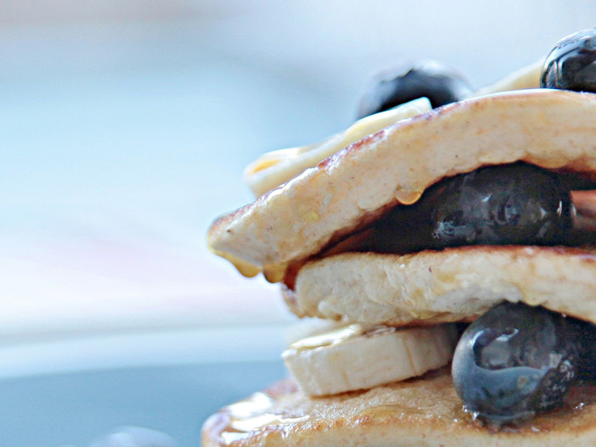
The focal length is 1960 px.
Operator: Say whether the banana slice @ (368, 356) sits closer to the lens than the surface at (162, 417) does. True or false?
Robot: true
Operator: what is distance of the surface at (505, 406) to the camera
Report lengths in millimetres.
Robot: Approximately 217 millimetres.
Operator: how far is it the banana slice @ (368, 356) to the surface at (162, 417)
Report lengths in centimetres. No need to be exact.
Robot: It's about 9 centimetres.
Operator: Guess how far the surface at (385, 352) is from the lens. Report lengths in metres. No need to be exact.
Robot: About 0.24 metres.
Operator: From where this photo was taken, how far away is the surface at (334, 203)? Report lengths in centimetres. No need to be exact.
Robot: I'd estimate 23 centimetres.
